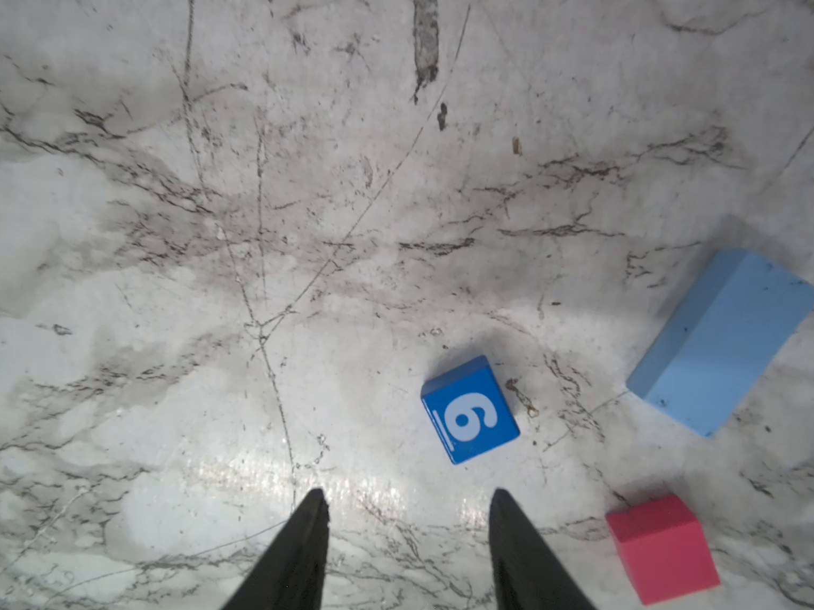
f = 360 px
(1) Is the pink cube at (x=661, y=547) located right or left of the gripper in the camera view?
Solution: Right.
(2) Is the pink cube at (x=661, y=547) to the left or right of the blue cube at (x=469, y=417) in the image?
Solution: Right.
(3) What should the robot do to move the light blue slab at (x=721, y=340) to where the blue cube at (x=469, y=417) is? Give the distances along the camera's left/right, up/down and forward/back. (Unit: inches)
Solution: 3.4 inches left, 1.2 inches down, 0.5 inches forward.
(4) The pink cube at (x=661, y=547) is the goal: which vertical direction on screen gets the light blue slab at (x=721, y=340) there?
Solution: Down.
